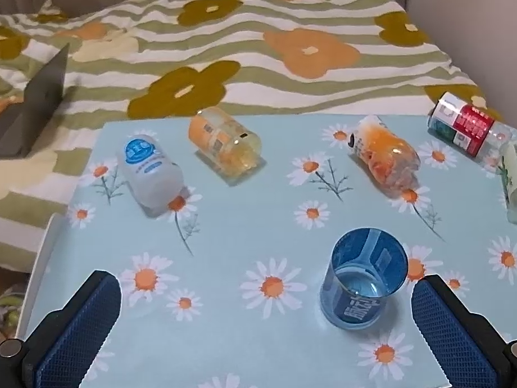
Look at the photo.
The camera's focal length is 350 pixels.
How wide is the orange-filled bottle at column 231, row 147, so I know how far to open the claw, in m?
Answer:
It's about 0.058 meters across.
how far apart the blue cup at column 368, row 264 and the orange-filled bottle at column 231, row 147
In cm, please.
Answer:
Around 19.9 centimeters.
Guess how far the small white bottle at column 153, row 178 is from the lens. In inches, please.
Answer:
The small white bottle at column 153, row 178 sits about 14.4 inches away.
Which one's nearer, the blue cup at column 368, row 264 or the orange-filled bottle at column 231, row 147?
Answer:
the blue cup
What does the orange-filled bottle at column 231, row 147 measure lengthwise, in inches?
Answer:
close to 3.9 inches
